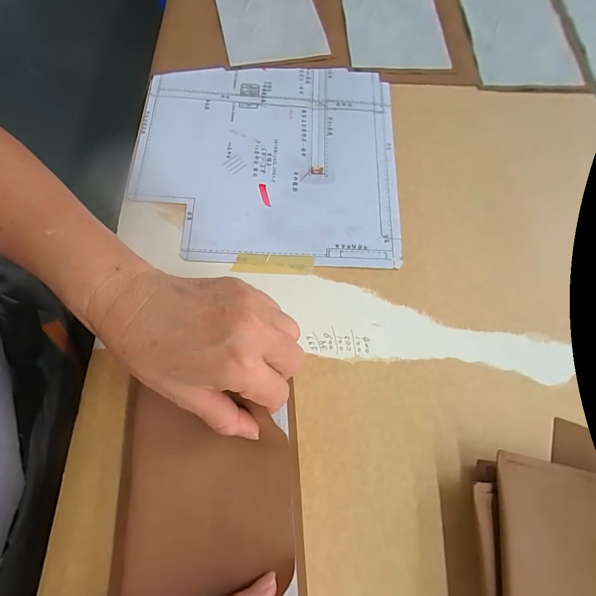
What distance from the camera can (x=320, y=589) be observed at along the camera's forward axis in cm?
22.6

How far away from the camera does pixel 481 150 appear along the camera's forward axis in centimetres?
36.1

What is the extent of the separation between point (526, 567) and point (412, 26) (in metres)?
0.50

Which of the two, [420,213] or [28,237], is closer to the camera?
[28,237]

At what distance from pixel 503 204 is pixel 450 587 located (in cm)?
31.3

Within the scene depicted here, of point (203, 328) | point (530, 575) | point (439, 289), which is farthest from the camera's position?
point (439, 289)

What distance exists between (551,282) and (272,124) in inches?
11.53

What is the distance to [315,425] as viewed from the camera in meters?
0.26

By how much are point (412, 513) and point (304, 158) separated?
1.006 ft

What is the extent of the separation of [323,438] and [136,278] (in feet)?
0.56

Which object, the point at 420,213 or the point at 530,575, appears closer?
the point at 530,575

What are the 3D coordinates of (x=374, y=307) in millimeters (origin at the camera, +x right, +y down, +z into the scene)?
(63, 8, 295)

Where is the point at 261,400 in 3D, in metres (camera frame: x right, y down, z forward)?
(-0.023, 0.062, 0.210)

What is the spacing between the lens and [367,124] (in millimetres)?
352

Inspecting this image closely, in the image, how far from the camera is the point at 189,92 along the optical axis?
35.1 centimetres

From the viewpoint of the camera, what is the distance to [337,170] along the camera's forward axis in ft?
1.10

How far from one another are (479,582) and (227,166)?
1.211ft

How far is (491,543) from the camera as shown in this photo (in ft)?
0.76

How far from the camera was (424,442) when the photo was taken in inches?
10.29

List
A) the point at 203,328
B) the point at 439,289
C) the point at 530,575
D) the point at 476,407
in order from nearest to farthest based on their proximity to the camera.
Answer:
the point at 203,328 → the point at 530,575 → the point at 476,407 → the point at 439,289

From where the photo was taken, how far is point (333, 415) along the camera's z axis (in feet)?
0.86

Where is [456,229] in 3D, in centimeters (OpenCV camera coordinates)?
(14.3, -6.2, 32.6)
